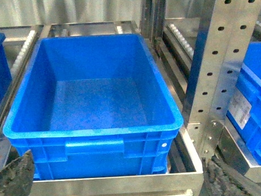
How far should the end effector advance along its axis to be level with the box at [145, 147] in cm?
25.2cm
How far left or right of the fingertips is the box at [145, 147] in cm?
Right by 7.5cm
